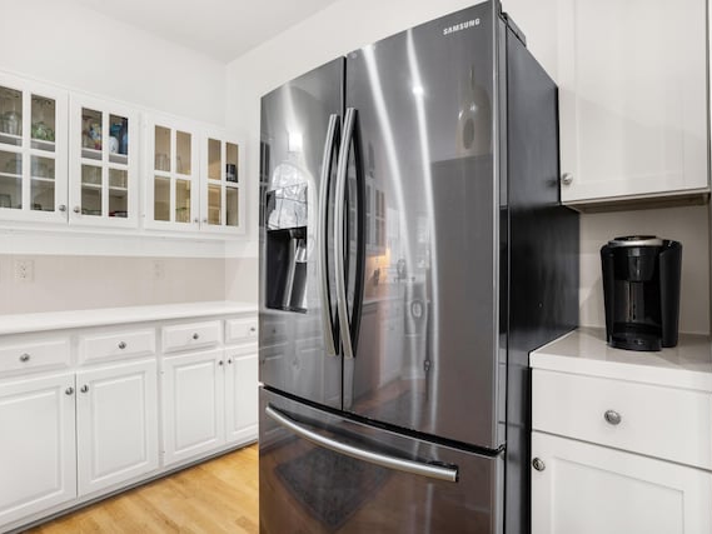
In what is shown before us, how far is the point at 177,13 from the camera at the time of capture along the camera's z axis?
2.72 meters

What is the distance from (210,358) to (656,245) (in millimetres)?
2275

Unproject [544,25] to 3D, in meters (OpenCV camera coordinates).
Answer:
(0.78, -0.99, 1.81)

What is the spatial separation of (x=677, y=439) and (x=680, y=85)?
98cm

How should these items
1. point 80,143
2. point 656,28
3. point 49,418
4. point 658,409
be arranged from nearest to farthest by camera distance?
1. point 658,409
2. point 656,28
3. point 49,418
4. point 80,143

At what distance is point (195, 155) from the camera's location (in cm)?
287

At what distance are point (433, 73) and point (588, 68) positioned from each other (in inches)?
24.8

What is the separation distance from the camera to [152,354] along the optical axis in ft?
7.74

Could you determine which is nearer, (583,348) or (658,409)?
(658,409)

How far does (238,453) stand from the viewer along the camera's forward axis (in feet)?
9.08

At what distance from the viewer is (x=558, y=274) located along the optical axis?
151 centimetres

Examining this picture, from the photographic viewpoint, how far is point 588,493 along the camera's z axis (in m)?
1.16

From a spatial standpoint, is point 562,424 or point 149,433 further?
point 149,433

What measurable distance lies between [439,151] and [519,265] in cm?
37

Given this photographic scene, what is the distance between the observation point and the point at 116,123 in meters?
2.52

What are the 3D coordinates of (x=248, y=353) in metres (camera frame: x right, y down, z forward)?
(-0.69, 0.56, 2.82)

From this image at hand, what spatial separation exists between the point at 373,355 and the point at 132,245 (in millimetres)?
2226

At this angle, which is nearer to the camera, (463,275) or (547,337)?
(463,275)

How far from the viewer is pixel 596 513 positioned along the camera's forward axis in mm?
1150

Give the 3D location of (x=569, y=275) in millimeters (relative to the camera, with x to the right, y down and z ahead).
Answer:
(793, 33, 1628)

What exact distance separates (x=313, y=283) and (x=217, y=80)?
264cm

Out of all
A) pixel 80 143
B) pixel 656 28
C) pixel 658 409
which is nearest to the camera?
pixel 658 409

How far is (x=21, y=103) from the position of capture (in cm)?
215
